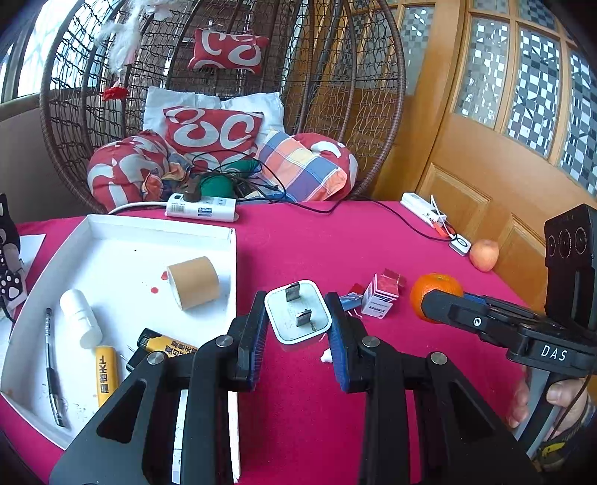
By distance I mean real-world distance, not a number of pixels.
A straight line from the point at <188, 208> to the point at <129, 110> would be 58.7 centimeters long.
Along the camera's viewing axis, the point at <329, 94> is 76.0 centimeters out.
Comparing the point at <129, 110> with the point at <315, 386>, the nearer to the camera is the point at <315, 386>.
